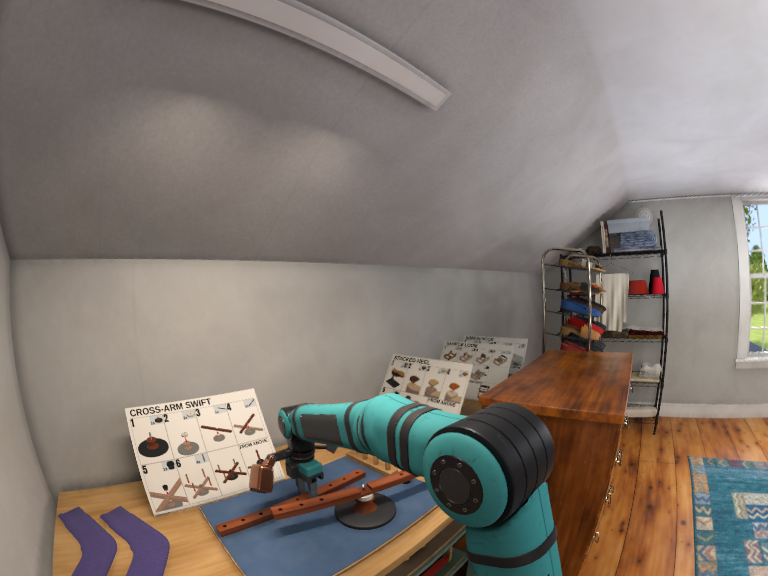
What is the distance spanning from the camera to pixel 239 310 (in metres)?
1.02

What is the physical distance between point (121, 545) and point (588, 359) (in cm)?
188.5

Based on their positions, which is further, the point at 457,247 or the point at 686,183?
the point at 686,183

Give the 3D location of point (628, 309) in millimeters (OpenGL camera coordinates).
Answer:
(2453, -216, -2656)

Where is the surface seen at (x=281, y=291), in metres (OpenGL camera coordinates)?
(-0.369, -0.013, -1.144)

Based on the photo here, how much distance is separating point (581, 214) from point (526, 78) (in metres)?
1.79

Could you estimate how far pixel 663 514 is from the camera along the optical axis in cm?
109.4

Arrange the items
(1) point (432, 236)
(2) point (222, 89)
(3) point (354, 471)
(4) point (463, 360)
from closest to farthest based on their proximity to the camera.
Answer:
(2) point (222, 89), (3) point (354, 471), (1) point (432, 236), (4) point (463, 360)

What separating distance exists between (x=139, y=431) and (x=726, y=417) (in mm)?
4280

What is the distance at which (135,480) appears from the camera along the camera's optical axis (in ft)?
2.28

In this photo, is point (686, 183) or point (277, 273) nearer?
point (277, 273)

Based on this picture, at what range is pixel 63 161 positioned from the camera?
0.42 meters

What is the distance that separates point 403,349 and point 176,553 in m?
1.32

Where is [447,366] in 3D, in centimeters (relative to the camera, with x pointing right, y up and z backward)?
(25.8, -31.8, -128.9)

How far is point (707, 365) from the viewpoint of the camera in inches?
79.22

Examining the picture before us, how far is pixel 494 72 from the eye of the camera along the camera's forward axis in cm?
77.6

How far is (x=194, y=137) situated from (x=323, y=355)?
0.92 m

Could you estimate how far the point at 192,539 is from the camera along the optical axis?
51.2cm

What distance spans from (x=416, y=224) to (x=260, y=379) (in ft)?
2.83

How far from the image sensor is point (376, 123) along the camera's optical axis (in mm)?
801

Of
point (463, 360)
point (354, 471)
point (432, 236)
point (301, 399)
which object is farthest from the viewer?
point (463, 360)

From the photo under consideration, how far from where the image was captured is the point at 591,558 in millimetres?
1009

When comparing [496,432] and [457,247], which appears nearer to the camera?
[496,432]
